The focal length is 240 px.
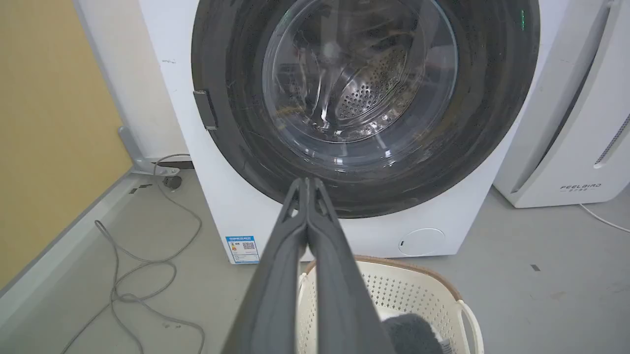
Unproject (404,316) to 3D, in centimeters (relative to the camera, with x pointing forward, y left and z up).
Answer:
(43.7, -17.0, -27.2)

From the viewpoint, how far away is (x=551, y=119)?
0.644 meters

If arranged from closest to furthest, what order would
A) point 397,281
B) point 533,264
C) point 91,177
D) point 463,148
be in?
point 463,148 < point 397,281 < point 533,264 < point 91,177

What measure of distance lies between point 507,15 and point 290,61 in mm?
306

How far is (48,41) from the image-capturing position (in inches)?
26.13

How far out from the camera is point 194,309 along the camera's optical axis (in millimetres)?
596

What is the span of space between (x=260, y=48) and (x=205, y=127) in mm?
149

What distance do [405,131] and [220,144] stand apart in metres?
0.342

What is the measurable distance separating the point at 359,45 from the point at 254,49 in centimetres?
16.7

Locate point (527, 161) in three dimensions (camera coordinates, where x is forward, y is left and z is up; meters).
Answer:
(0.738, -0.685, 0.029)

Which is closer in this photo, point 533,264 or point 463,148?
point 463,148

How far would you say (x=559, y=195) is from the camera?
75.9cm

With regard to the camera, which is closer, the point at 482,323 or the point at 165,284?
the point at 482,323

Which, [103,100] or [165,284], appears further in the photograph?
[103,100]

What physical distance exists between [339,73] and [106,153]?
0.960 metres

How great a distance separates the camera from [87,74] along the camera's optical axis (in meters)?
0.801

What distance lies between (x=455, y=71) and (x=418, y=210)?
308 mm

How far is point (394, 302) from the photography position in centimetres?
53.6

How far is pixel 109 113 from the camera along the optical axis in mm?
895

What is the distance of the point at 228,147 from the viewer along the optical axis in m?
0.414

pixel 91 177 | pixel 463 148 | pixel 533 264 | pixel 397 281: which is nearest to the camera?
pixel 463 148

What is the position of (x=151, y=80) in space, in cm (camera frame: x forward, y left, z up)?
(90.1, 61.4, 34.5)

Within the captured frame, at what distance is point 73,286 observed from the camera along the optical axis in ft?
2.174
